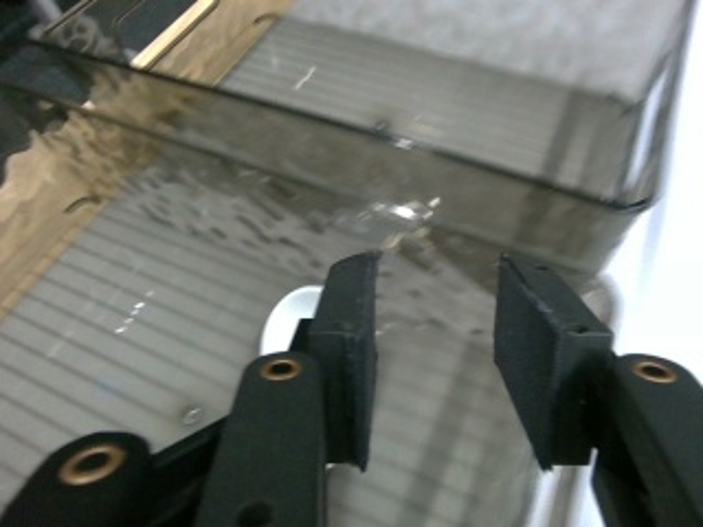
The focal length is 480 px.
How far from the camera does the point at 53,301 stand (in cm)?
23.9

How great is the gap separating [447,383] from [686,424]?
144 millimetres

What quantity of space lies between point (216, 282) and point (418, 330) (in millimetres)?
100

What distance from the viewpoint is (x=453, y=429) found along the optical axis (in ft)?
0.611

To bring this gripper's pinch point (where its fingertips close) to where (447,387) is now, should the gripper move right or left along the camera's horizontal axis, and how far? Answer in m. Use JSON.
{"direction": "right", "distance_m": 0.019}

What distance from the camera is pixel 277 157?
0.206 metres

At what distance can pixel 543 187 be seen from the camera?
5.76 inches

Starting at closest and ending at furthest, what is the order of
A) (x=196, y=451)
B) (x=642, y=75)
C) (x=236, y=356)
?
(x=196, y=451) → (x=236, y=356) → (x=642, y=75)

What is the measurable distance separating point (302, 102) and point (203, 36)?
7.3 centimetres

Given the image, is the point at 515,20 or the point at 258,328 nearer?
the point at 258,328

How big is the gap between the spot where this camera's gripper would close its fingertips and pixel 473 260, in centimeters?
5.0

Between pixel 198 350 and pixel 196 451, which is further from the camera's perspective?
pixel 198 350

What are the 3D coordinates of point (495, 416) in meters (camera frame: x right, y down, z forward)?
(0.058, 0.061, 0.187)

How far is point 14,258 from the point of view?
243 mm

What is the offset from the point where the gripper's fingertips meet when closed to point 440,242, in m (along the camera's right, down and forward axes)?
(0.009, -0.013, 0.045)

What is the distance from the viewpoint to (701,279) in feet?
0.676

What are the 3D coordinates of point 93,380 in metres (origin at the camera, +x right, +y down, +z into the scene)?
(-0.111, 0.051, 0.216)

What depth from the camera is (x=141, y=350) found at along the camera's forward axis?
0.725ft

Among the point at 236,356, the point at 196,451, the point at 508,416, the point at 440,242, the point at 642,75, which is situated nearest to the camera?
the point at 196,451

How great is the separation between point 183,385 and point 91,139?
11.4 centimetres

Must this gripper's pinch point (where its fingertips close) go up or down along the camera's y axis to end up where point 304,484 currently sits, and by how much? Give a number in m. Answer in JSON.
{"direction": "down", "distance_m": 0.017}

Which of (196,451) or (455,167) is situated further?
(455,167)

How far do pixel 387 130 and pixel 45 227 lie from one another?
18.6 cm

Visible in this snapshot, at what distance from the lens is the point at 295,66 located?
31.6 centimetres

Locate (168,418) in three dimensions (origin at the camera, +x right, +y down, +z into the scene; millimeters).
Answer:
(-75, 64, 204)

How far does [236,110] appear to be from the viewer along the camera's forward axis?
0.195 m

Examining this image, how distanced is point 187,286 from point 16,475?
0.321 feet
